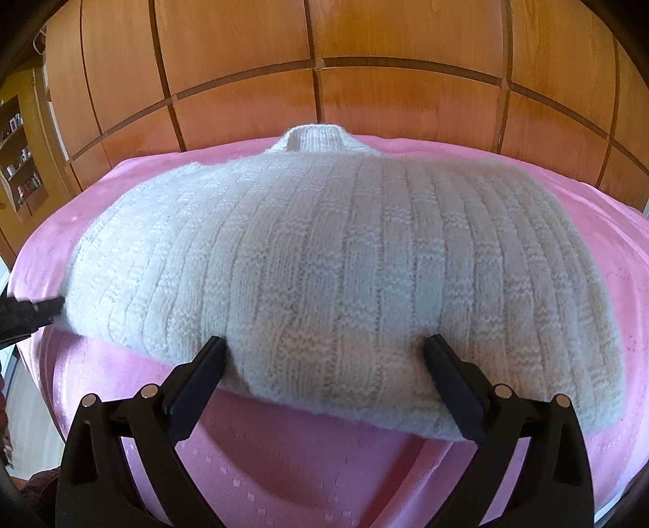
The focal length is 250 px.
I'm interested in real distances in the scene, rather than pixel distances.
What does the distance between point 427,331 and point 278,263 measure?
0.252 ft

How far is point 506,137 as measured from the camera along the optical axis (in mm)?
367

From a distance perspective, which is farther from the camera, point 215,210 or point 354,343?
point 215,210

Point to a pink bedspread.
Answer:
(308, 467)

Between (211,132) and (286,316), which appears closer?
(286,316)

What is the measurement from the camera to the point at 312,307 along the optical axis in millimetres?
111

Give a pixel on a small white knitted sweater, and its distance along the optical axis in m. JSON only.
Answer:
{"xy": [345, 260], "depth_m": 0.117}

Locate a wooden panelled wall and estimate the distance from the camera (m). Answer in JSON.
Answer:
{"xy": [325, 81], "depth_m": 0.387}

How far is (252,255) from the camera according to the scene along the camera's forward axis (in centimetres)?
12.2

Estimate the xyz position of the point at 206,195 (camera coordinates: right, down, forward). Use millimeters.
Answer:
(-85, -59, 163)

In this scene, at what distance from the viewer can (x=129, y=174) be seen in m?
0.440

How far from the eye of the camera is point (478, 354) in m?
0.097

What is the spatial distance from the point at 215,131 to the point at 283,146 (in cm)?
37.3

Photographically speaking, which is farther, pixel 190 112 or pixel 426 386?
pixel 190 112

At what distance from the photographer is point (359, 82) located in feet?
1.248

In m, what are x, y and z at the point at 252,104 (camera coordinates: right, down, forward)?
(-0.150, -0.368, 0.432)

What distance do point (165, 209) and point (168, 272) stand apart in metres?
0.070

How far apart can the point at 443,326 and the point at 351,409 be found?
0.056 m

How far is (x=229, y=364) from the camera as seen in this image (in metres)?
0.105

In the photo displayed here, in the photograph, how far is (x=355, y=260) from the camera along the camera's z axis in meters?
0.117
